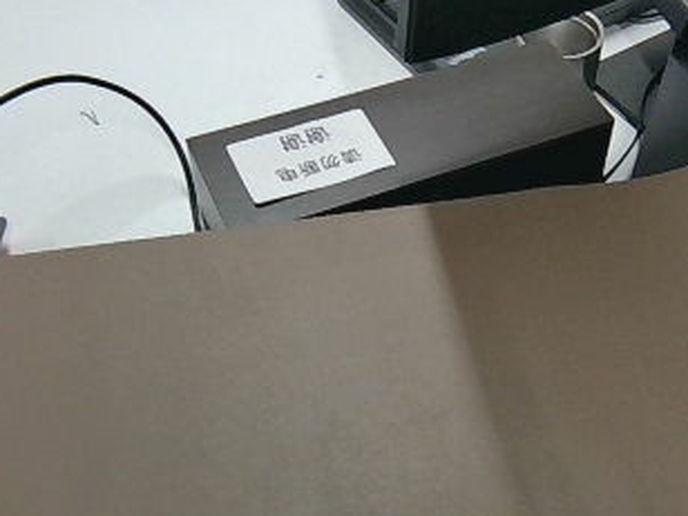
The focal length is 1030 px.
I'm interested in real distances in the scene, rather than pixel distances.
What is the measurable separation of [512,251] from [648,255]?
0.062 meters

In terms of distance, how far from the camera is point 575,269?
458 millimetres

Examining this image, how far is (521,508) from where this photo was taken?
0.384 m

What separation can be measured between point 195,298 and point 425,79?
220 millimetres

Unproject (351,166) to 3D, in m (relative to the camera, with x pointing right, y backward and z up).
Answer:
(0.004, -0.555, 0.049)

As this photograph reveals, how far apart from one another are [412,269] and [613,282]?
0.090 m

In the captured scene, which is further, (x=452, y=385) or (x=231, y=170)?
(x=231, y=170)

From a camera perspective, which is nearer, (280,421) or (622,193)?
(280,421)

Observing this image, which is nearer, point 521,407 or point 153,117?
point 521,407

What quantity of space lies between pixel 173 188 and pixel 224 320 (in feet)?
0.707

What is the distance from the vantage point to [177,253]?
18.58 inches

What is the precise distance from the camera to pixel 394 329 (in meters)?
0.441

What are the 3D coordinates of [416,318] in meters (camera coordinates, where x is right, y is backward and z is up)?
(0.031, -0.444, -0.026)

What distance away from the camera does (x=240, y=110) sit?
2.261 feet

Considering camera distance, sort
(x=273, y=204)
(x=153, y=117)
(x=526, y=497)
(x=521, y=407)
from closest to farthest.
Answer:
(x=526, y=497) → (x=521, y=407) → (x=273, y=204) → (x=153, y=117)

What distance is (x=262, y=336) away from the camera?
0.441 m

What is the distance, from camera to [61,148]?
669 mm

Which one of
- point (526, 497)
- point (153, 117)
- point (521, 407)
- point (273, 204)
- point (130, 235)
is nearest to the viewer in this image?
point (526, 497)

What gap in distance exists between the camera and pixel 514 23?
1.674 ft

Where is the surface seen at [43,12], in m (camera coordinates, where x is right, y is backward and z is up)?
(-0.213, -0.761, 0.175)

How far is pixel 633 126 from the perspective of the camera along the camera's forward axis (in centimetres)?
66.3

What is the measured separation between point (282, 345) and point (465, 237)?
3.94 inches

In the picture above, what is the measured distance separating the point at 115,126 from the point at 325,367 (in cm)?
31.6
